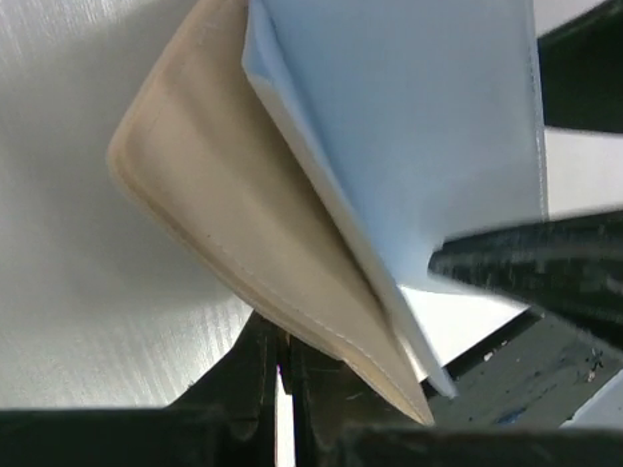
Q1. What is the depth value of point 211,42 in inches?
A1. Depth: 4.7 in.

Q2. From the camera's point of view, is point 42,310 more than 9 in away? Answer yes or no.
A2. no

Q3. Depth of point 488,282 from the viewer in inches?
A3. I'd estimate 5.0 in.

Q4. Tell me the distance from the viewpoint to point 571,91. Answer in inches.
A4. Roughly 5.9 in from the viewpoint.

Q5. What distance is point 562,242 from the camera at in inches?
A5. Its depth is about 4.4 in.

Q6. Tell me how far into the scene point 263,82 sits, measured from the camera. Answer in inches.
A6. 4.8 in or so.

